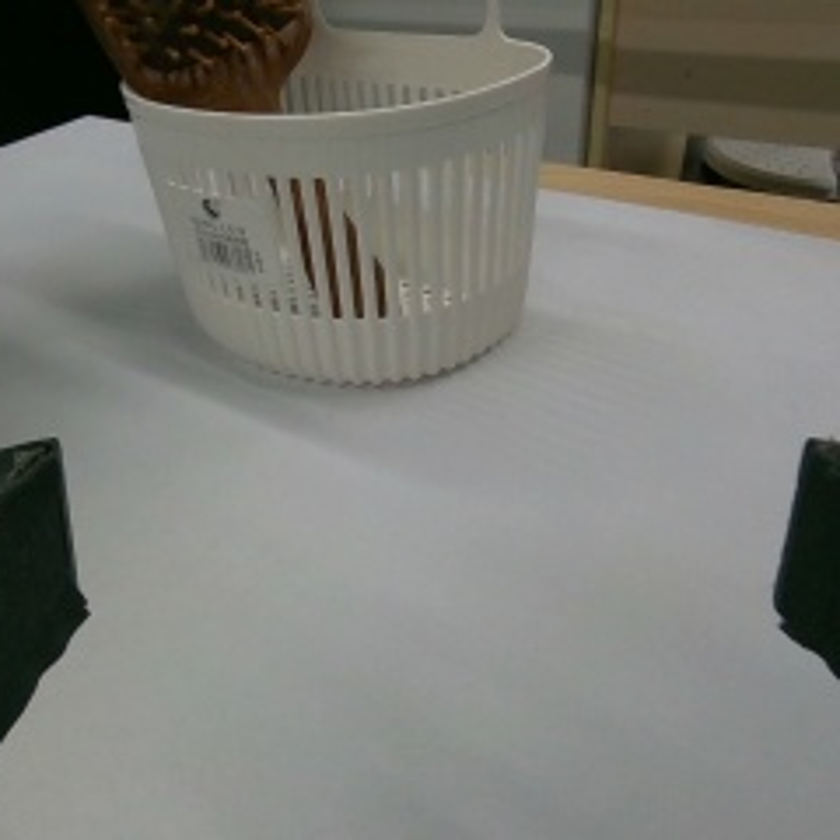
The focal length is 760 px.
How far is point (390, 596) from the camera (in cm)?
20.6
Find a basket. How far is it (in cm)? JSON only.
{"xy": [348, 204], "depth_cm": 23.9}
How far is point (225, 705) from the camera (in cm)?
18.4
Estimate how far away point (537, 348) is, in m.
0.30
